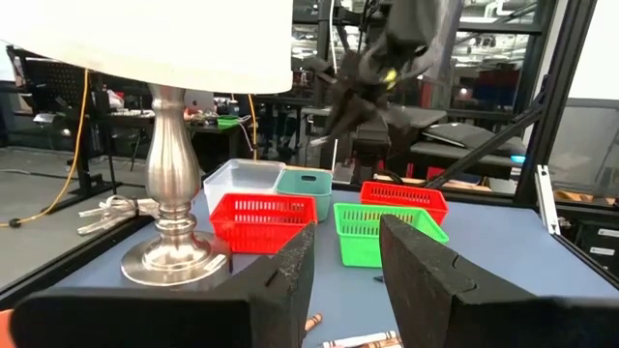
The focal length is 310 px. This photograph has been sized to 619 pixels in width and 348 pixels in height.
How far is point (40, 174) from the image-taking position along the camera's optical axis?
9.777 ft

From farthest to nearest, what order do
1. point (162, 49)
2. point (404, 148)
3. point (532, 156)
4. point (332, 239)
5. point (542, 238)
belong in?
1. point (404, 148)
2. point (532, 156)
3. point (542, 238)
4. point (332, 239)
5. point (162, 49)

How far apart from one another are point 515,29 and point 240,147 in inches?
117.49

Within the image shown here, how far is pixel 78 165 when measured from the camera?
98.87 inches

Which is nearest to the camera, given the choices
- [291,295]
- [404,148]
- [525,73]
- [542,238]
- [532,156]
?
[291,295]

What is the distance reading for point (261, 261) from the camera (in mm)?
72

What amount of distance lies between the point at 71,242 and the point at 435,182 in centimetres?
216.3

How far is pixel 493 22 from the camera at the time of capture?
10.393 ft

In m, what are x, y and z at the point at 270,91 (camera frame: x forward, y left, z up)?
(0.281, 0.038, 0.077)

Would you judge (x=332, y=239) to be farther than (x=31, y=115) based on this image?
No

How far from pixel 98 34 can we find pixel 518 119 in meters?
0.729

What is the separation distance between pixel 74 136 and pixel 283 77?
2647 millimetres

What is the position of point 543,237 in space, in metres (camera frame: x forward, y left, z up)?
(0.567, -0.422, -0.110)

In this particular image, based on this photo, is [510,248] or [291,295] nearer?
[291,295]

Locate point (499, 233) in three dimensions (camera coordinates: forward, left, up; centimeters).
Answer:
(57.1, -34.4, -10.3)

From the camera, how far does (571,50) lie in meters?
0.591

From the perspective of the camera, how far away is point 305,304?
3.15 inches

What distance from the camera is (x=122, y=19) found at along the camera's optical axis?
212mm

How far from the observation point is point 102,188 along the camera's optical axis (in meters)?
2.732

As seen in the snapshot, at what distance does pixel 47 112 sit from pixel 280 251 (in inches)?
106.40

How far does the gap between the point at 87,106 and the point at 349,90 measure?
87.03 inches

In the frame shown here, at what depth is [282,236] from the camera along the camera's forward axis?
1.445 ft

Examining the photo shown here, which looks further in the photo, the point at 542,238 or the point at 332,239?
the point at 542,238
